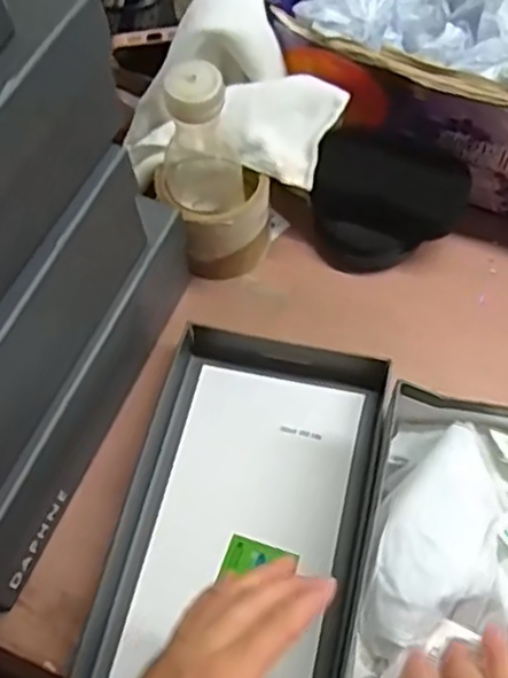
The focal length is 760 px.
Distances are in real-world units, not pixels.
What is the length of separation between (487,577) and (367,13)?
0.408m

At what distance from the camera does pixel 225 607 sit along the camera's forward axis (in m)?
0.388

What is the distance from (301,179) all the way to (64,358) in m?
0.228

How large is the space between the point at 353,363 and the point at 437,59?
0.766 ft

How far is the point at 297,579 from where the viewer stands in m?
0.401

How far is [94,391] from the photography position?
550 millimetres

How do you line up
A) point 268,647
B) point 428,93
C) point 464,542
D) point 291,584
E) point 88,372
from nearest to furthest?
point 268,647 < point 291,584 < point 464,542 < point 88,372 < point 428,93

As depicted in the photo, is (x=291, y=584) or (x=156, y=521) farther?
(x=156, y=521)

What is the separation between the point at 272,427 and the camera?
0.582 meters

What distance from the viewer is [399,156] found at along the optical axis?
2.094ft

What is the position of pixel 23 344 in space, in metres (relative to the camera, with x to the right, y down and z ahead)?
(-0.131, 0.003, 0.438)

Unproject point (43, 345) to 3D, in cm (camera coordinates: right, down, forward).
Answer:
(-12.7, 0.4, 46.0)

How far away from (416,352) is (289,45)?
26.1 centimetres

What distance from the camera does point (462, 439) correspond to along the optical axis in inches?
18.93

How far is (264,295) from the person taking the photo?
0.639 meters

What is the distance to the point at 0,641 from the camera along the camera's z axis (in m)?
0.513

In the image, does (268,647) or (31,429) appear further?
(31,429)

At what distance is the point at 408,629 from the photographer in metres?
0.429

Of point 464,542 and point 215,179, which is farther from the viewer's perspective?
point 215,179

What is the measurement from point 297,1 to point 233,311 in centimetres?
24.6

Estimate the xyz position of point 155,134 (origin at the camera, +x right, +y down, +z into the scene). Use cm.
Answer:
(-7.8, -16.2, 61.6)

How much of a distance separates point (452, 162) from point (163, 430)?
12.53 inches

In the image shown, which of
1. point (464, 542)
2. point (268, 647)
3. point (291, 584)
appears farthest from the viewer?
point (464, 542)
